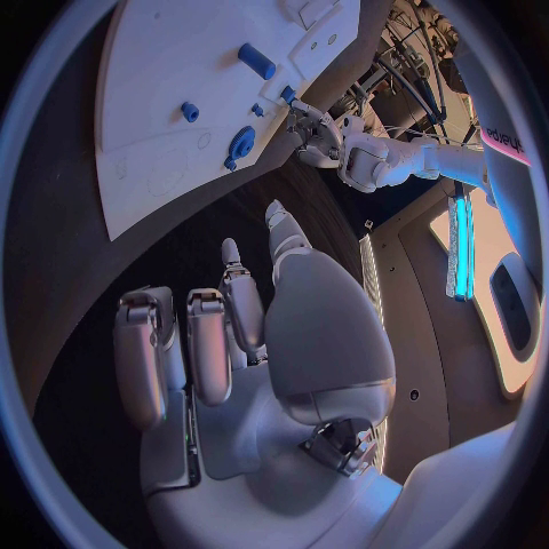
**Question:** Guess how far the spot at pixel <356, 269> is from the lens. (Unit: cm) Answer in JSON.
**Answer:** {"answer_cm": 205.1}

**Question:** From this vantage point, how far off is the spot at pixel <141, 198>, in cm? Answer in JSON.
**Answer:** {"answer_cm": 14.1}

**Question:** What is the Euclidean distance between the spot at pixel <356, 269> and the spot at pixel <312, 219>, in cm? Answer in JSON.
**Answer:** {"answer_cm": 97.1}

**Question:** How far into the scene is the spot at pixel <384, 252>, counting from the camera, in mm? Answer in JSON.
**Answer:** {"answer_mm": 1834}

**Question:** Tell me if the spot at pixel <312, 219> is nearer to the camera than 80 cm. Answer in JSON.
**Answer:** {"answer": false}

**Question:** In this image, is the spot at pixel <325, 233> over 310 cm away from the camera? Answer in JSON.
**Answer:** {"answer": false}

